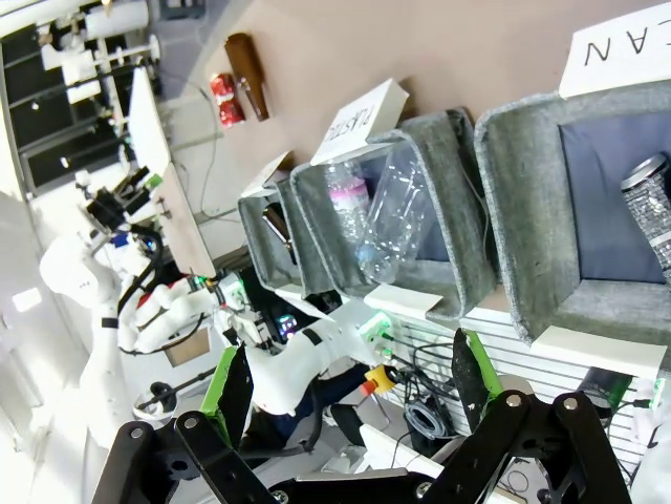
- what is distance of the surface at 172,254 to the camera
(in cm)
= 245.1
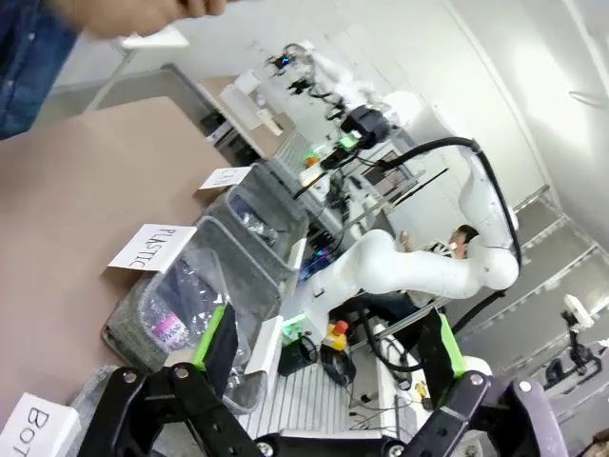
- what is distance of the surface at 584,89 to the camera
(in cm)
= 160.8
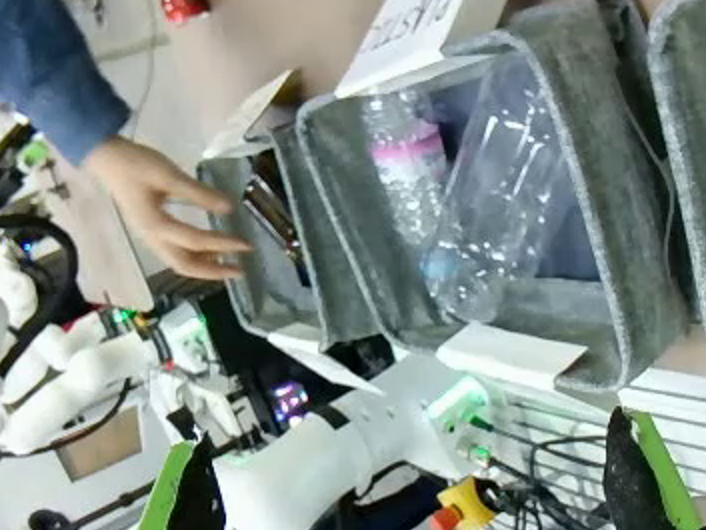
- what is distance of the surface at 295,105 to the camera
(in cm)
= 77.0
